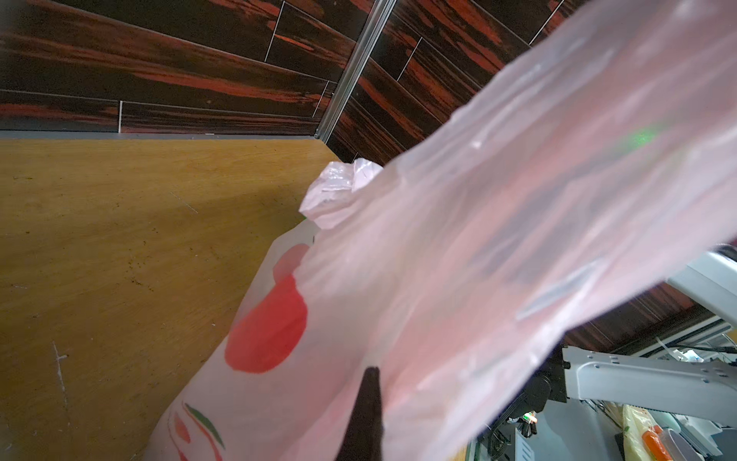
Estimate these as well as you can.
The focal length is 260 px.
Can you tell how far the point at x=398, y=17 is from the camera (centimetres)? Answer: 66.9
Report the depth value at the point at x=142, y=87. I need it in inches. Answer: 16.1
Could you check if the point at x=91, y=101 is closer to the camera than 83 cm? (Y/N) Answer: Y
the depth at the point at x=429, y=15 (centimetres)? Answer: 63.6
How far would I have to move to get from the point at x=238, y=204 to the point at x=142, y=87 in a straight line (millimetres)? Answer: 217
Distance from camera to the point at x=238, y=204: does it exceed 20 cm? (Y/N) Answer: Y
